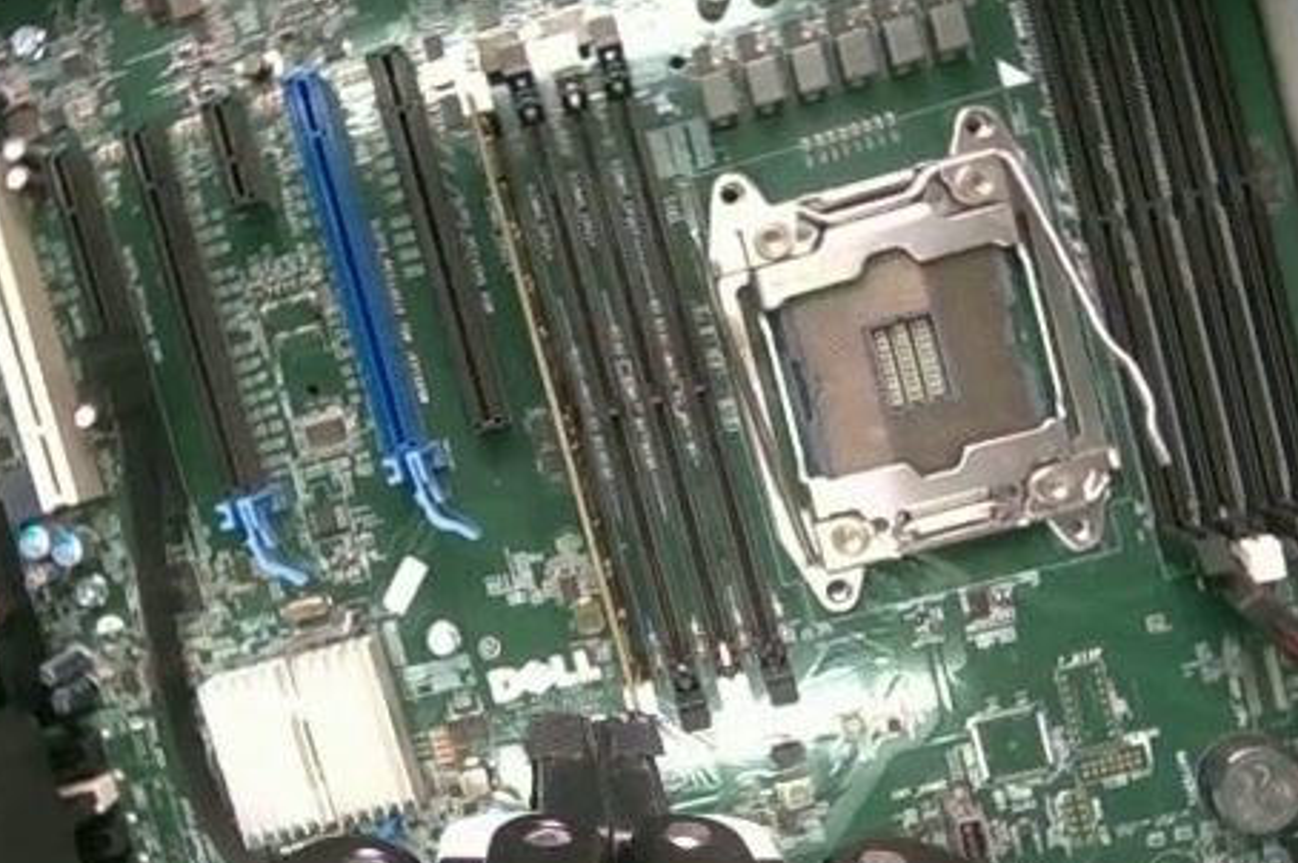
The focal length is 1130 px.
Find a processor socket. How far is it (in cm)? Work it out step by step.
Position in the image: (904, 324)
Edge pixels: (872, 181), (963, 538)
Apparent span = √((963 − 872)² + (538 − 181)²) = 368 px
Actual span ≈ 8.3 cm
Distance = focal length × actual span / apparent span = 1130 × 8.3 / 368 = 25.5 cm
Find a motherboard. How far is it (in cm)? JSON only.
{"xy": [681, 252], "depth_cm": 25.9}
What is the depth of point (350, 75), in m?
0.265
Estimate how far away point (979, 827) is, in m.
0.259
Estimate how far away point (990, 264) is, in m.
0.251
